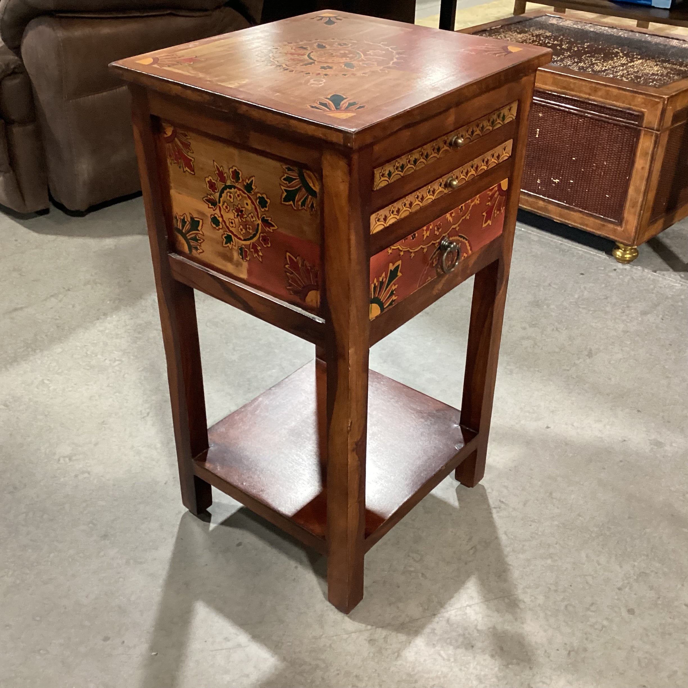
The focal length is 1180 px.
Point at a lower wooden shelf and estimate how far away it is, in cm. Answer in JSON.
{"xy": [295, 444], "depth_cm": 197.5}
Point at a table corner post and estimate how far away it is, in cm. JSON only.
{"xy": [347, 365], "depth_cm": 155.3}
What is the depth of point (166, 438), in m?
2.188
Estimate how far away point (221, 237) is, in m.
1.628
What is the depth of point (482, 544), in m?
1.949
